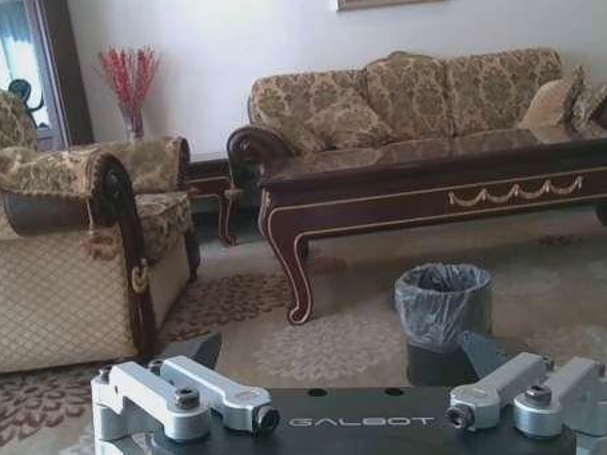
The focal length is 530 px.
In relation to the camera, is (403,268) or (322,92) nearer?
(403,268)

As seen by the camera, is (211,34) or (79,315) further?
(211,34)

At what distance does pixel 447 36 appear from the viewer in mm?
3616

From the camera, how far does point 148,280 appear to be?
1654mm

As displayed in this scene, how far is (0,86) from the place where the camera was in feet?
10.72

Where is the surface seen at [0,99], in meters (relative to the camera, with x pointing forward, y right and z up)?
(2.126, -1.215, 0.515)

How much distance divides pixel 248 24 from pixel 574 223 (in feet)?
7.90

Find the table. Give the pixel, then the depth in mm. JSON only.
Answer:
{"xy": [487, 176], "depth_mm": 1717}

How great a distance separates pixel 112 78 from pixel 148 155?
1.40 metres

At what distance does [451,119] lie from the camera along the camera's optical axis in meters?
3.40

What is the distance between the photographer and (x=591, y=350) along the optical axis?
4.469 ft

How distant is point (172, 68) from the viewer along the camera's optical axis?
3626 mm

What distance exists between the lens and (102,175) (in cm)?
140.2

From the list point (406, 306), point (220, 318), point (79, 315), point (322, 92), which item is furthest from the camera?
point (322, 92)

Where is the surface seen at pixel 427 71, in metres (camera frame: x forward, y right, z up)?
(3.397, 0.810, 1.018)

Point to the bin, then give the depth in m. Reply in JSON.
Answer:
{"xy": [442, 312], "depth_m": 1.200}

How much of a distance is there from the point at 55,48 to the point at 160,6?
0.75 metres

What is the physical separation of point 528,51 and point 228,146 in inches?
81.95

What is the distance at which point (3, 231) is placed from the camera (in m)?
1.39
